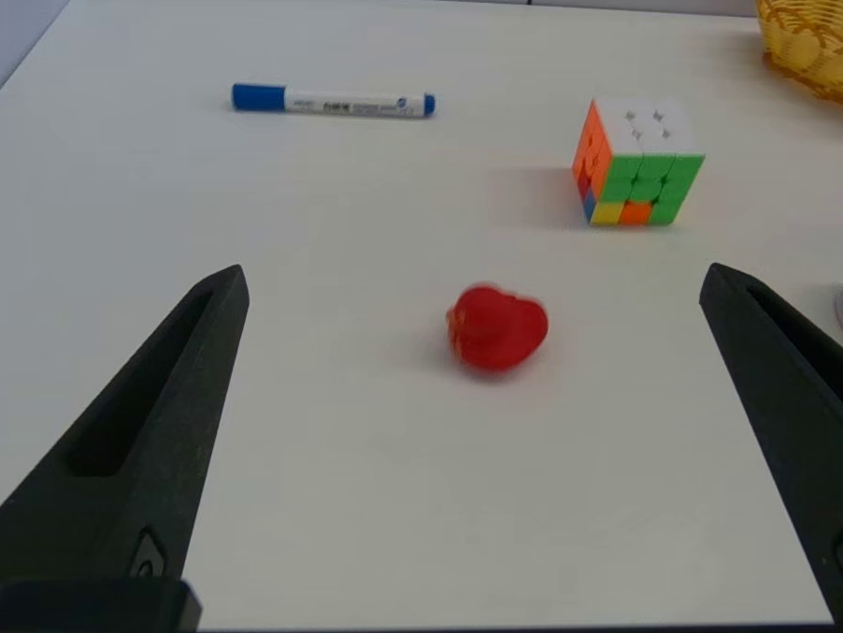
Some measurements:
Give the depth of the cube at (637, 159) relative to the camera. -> approximately 13.3 in
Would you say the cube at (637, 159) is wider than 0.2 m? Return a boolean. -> false
